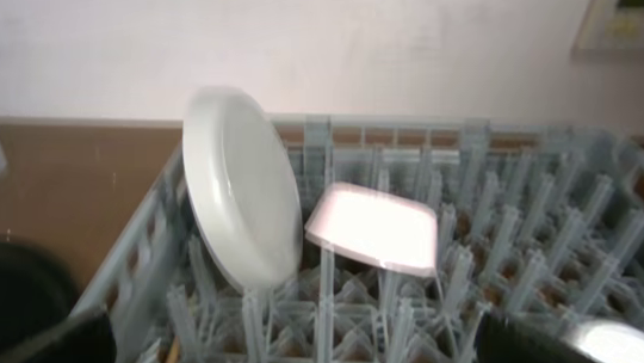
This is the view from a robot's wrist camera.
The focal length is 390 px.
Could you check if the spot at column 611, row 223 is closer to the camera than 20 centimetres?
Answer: No.
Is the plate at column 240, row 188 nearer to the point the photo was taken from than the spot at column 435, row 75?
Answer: Yes.
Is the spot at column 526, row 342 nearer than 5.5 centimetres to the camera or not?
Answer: No.
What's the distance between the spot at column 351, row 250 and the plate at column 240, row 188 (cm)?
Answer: 9.2 centimetres
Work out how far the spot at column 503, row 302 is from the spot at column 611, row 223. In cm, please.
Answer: It comes to 20.3 centimetres.
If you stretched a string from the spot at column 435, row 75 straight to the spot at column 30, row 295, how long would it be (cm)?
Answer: They're about 59.2 centimetres apart.
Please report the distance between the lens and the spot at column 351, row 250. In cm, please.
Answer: The camera is 28.3 centimetres from the spot at column 351, row 250.
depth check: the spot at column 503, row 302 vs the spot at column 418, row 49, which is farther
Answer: I'd go with the spot at column 418, row 49.
